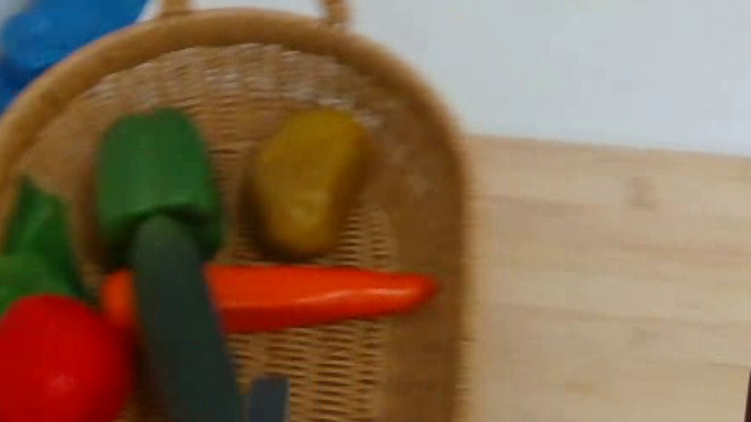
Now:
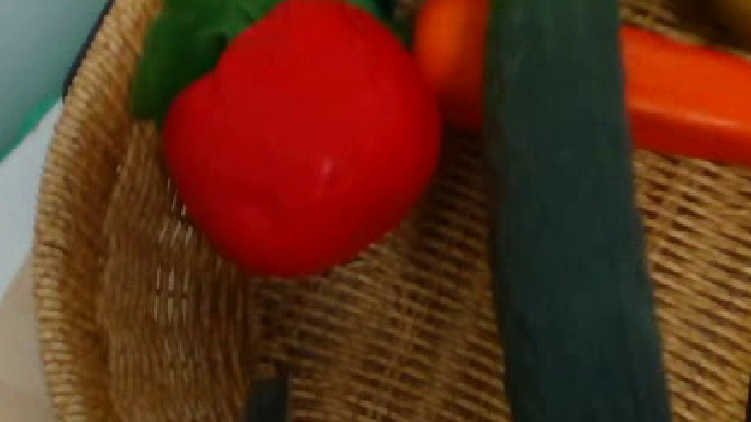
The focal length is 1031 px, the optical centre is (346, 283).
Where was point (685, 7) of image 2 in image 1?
[263, 248]
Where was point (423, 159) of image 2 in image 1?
[120, 366]
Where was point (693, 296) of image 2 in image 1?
[310, 403]
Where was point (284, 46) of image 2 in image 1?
[21, 327]
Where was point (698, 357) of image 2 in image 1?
out of view
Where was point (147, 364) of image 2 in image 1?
out of view
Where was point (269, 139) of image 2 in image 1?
[23, 377]
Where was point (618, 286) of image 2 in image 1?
[221, 391]
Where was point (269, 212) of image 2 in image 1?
[33, 418]
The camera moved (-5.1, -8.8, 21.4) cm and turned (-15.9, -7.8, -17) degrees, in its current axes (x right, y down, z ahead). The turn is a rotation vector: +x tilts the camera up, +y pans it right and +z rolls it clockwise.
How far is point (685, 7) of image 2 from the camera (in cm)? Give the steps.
Match in image 1: (263, 248)
Lens distortion: small
Corrected for the turn = (263, 248) rotated by (15.9, 7.8, 17) degrees = (460, -48)
Parallax in x = 460 − 685 = -225 px
Pixels from centre = 460 − 346 = 114 px
Depth = (focal length × move right − pixels from centre × move ahead) / parallax = (1031 × (-5.1) − 114 × 21.4) / (-225) = (-5258.1 − 2439.6) / (-225) = -7697.7 / (-225) = 34.2 cm
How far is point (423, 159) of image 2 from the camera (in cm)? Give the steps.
Match in image 1: (120, 366)
Lens distortion: small
Corrected for the turn = (120, 366) rotated by (15.9, 7.8, 17) degrees = (287, 32)
Parallax in x = 287 − 423 = -136 px
Pixels from centre = 287 − 346 = -59 px
Depth = (focal length × move right − pixels from centre × move ahead) / parallax = (1031 × (-5.1) − (-59) × 21.4) / (-136) = (-5258.1 − (-1262.6)) / (-136) = -3995.5 / (-136) = 29.4 cm
